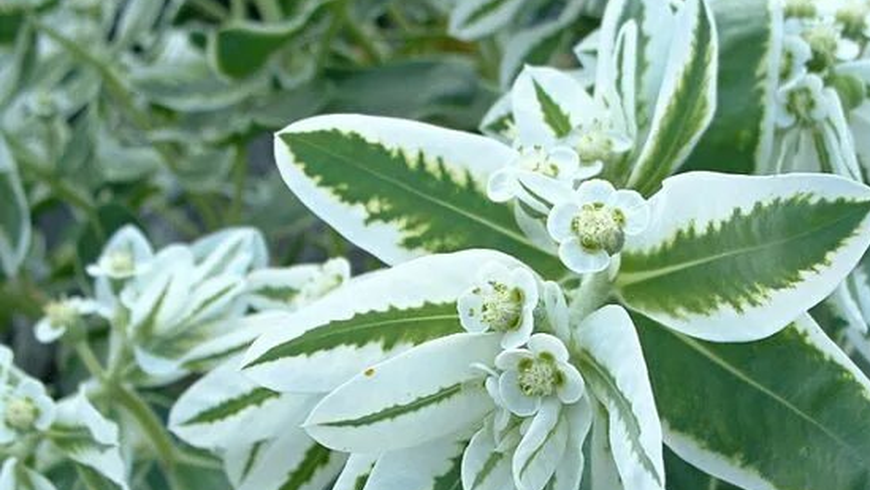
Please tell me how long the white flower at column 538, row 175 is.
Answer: 2.0 cm
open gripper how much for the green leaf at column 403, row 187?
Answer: 2.5 cm
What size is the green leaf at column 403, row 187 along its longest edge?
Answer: 5.6 cm
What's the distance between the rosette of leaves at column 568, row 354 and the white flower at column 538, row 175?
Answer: 3.3 cm
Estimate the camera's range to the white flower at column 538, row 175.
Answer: 34.9 cm
